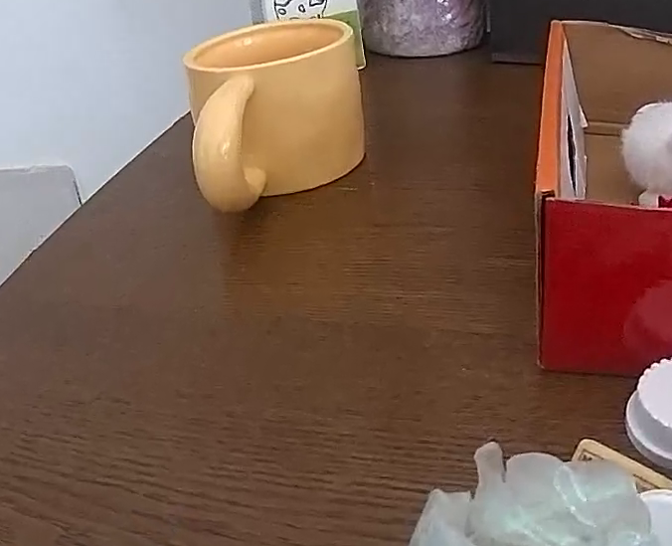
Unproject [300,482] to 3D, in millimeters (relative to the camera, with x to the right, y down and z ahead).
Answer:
(-12, 67, 232)

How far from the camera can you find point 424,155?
1.405ft

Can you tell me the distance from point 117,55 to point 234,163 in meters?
0.553

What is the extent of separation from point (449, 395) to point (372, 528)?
6.3 centimetres

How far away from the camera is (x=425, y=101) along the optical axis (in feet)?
1.653

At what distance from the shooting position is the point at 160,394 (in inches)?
11.04

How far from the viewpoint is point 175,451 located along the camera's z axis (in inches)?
9.99

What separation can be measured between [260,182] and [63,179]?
0.650 meters

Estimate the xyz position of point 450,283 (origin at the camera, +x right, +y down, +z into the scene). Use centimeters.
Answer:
(4.9, 0.4, 31.6)

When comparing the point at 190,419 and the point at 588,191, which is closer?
the point at 190,419

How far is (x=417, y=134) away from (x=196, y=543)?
0.310 m

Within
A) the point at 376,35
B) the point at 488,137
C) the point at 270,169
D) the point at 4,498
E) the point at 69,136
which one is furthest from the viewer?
the point at 69,136

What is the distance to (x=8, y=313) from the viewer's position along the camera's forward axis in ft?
1.155

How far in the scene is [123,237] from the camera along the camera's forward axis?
398 millimetres

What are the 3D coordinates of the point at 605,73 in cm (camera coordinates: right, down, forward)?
(15.3, -12.1, 40.4)

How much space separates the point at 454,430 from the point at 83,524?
13.0 centimetres

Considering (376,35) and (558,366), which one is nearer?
(558,366)

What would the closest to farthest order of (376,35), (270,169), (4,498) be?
1. (4,498)
2. (270,169)
3. (376,35)

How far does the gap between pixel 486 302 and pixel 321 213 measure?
117 mm

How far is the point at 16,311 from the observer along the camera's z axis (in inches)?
13.83

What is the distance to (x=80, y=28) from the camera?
2.674 feet

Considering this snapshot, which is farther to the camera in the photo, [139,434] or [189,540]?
[139,434]

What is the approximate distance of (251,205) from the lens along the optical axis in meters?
0.382
